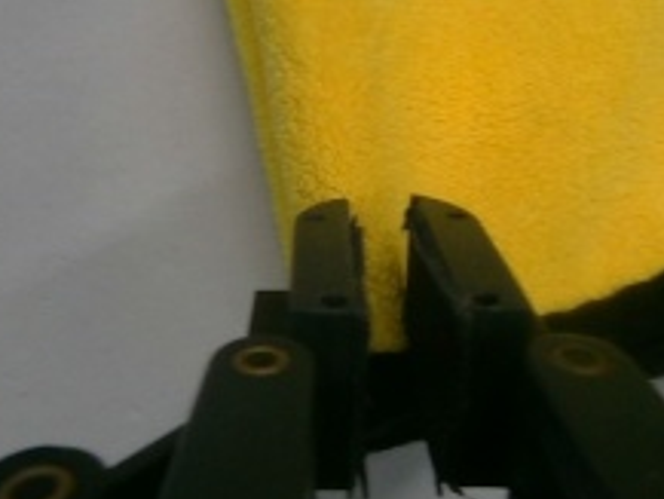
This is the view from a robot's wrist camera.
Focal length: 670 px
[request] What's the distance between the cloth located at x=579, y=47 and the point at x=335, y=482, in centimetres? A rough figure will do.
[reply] Estimated: 12 cm.
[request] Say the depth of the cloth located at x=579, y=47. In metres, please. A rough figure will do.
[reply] Somewhere near 0.15 m.
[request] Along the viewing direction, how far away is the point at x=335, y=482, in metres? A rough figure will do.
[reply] 0.08 m from the camera.
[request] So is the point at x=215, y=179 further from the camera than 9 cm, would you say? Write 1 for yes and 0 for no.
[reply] 1
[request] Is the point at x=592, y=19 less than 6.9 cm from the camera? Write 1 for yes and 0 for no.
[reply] 0
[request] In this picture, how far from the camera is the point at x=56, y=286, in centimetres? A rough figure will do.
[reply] Close to 12 cm.
